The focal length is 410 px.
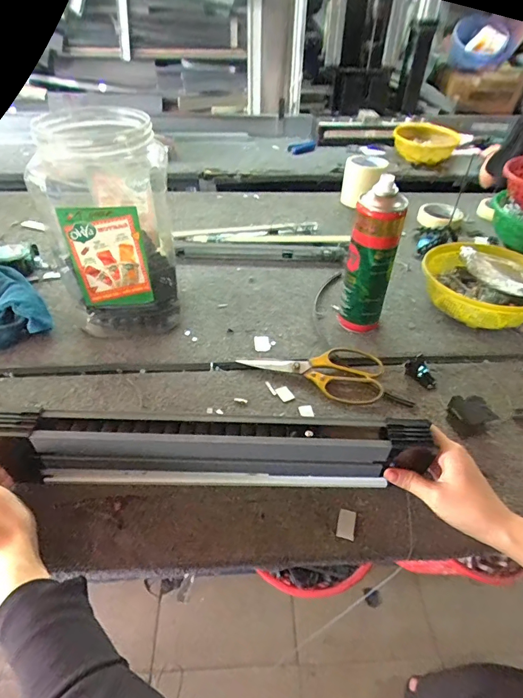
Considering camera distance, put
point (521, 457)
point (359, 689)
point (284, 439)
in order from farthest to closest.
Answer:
point (359, 689), point (521, 457), point (284, 439)

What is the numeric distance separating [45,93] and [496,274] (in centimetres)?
177.9

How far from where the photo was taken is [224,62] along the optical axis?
1.763 meters

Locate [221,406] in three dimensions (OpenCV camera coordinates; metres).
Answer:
(-0.051, 0.073, 0.531)

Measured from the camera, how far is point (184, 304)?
26.45 inches

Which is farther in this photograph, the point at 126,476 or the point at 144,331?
the point at 144,331

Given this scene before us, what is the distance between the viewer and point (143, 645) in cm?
115.7

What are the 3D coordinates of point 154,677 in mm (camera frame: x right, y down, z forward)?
(-286, 882, 1109)

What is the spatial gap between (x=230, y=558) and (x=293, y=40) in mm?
1873

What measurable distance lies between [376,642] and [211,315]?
1.083 meters

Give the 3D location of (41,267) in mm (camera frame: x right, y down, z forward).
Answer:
(-394, -146, 741)

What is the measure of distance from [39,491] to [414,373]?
483mm

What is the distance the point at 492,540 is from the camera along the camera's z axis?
14.86 inches

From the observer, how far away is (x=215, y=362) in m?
0.584

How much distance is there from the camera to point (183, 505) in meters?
0.436

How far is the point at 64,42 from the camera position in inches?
60.09

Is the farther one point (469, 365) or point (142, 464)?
point (469, 365)

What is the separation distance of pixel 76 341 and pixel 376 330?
45.3 cm

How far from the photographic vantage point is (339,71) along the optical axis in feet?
5.513

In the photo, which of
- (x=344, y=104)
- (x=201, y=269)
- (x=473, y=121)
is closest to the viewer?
(x=201, y=269)

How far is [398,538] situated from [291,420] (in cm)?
15.9

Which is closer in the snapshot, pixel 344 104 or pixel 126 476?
pixel 126 476

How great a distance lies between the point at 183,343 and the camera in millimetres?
612
